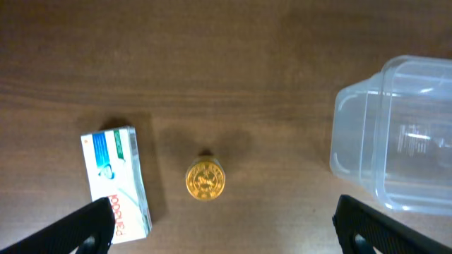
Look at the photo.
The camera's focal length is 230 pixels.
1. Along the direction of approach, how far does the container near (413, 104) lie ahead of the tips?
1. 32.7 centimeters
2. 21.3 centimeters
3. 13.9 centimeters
2
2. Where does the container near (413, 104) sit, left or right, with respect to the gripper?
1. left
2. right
2
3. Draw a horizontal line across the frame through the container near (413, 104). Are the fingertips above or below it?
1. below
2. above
1
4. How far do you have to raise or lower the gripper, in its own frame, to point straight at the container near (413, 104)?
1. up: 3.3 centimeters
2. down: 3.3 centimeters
2
